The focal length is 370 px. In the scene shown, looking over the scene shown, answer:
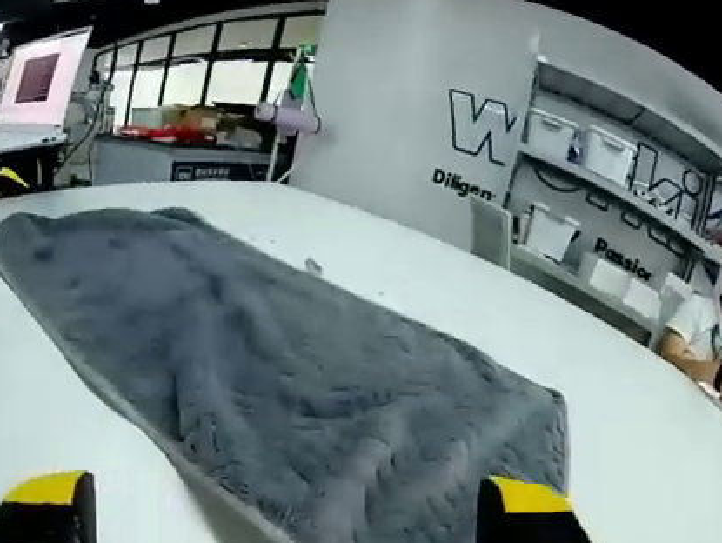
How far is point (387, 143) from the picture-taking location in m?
2.691

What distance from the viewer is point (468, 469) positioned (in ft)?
0.725

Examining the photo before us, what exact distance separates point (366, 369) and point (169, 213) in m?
0.435

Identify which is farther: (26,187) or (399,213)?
(399,213)

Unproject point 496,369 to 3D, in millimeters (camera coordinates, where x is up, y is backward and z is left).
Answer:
(-103, -376, -153)

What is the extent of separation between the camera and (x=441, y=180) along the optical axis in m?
2.617

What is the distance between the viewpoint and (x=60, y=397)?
168 millimetres

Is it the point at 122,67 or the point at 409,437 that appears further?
the point at 122,67

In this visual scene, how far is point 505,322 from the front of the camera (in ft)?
1.805

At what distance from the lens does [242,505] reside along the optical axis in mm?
135

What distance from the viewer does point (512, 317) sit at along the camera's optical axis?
1.910 ft

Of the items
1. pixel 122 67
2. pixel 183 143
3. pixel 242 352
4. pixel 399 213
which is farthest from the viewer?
pixel 122 67

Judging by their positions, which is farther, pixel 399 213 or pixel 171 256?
pixel 399 213

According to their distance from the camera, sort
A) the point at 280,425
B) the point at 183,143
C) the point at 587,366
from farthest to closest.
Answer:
the point at 183,143 → the point at 587,366 → the point at 280,425

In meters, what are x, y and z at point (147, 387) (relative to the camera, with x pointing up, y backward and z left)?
(-0.076, -0.203, 0.139)

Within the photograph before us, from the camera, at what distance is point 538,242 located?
2.005 meters

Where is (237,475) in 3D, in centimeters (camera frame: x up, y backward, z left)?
(-9.6, -14.6, 5.5)

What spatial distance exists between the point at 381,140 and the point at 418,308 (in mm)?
2450

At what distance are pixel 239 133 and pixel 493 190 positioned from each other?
191.5 centimetres

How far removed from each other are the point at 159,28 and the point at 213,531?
6.063 meters

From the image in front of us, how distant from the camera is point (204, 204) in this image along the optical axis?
2.383ft

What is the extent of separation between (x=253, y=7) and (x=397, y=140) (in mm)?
2581

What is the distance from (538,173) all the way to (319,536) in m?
2.644
